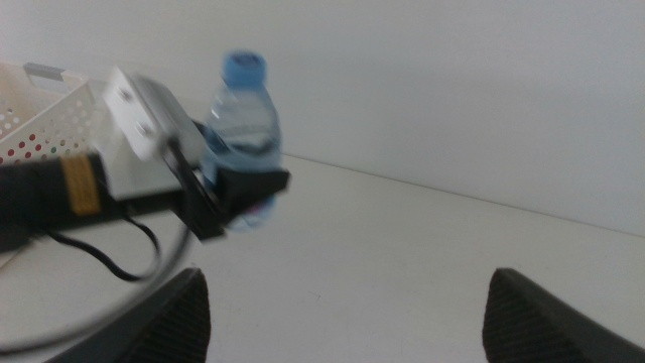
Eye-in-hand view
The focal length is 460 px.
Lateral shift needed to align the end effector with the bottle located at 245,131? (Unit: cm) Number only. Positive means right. -6.2
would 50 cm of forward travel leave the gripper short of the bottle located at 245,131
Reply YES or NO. NO
